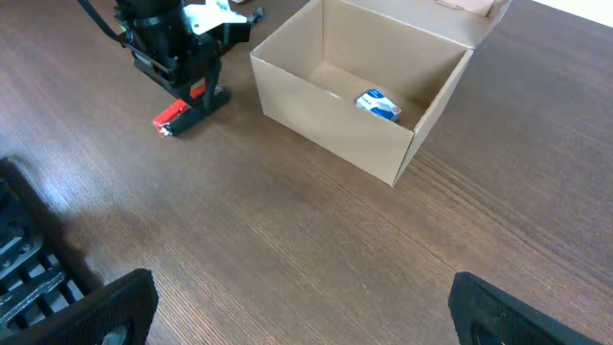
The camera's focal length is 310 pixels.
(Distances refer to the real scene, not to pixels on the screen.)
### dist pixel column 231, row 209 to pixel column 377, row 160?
The straight-line distance between pixel column 231, row 209 and pixel column 377, row 160 is 170 millimeters.

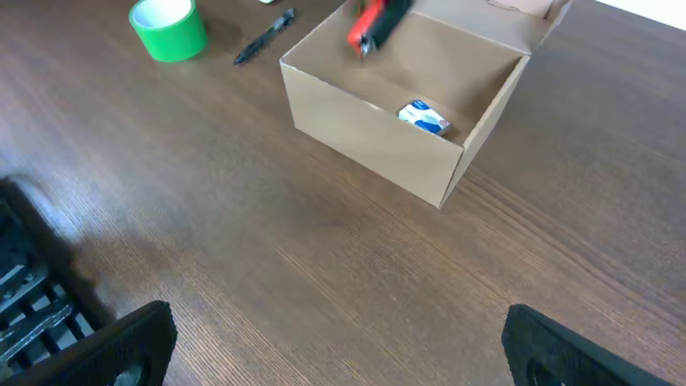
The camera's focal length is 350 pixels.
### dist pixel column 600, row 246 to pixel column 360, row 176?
The straight-line distance between pixel column 600, row 246 and pixel column 360, row 176 is 241 millimeters.

